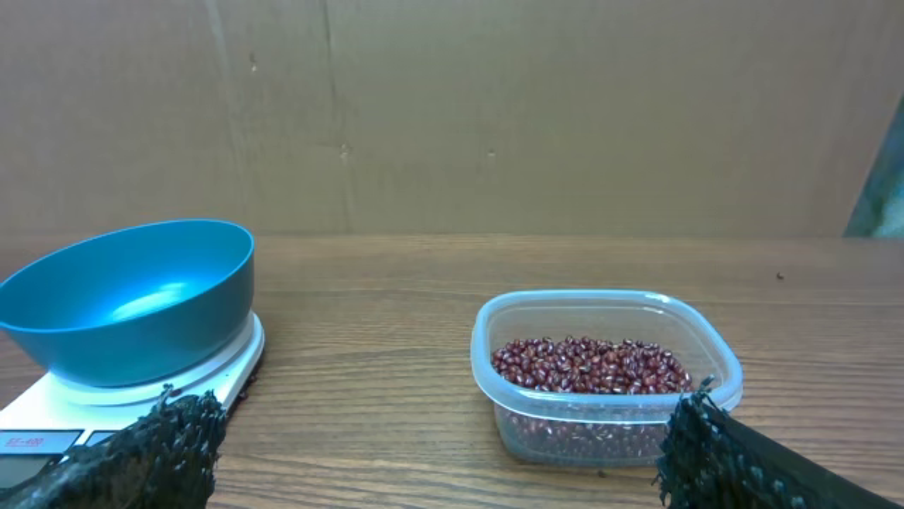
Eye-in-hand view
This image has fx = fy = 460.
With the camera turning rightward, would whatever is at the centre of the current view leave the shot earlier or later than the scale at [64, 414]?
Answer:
later
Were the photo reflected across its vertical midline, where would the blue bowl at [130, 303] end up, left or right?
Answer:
right
